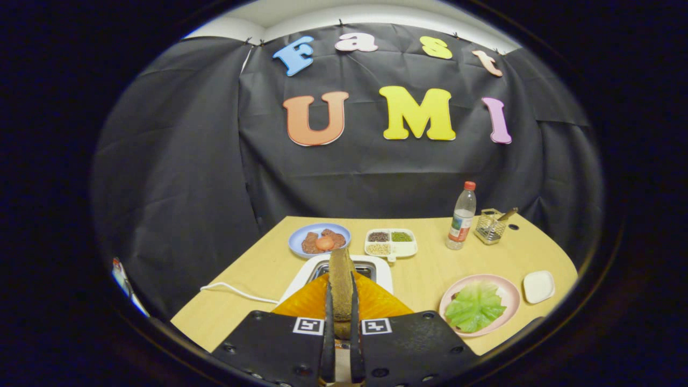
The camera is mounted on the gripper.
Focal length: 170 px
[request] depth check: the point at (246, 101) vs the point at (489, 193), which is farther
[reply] The point at (489, 193).
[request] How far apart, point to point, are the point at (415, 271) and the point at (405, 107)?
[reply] 30.1 inches.
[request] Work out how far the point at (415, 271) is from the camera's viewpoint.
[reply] 16.0 inches.
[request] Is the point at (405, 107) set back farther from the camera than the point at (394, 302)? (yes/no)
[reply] Yes.
